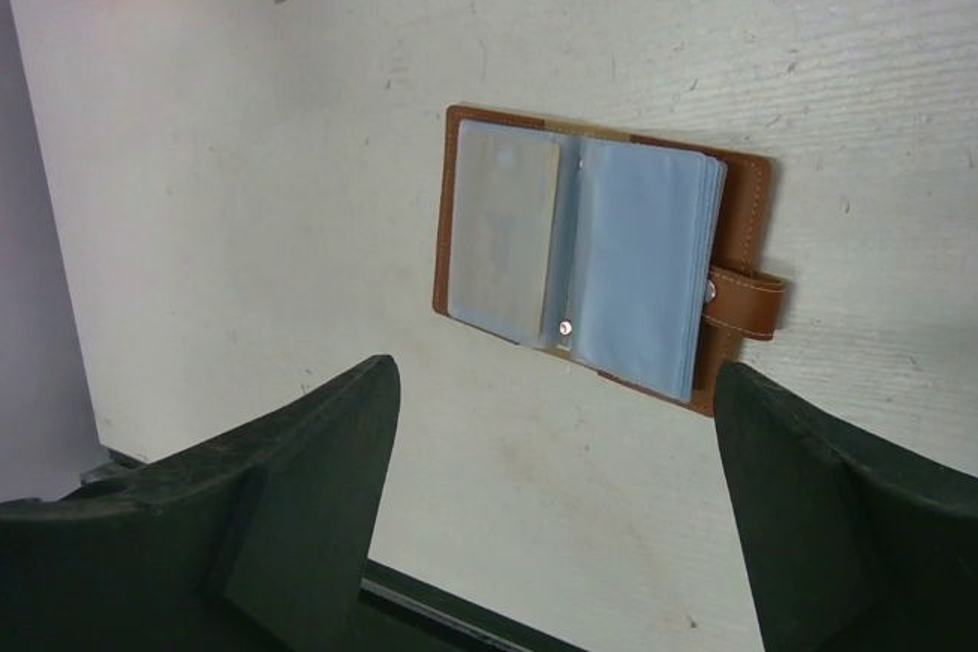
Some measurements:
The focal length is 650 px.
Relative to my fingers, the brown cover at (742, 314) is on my right.
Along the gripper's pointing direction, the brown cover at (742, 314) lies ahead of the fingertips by 0.063m.
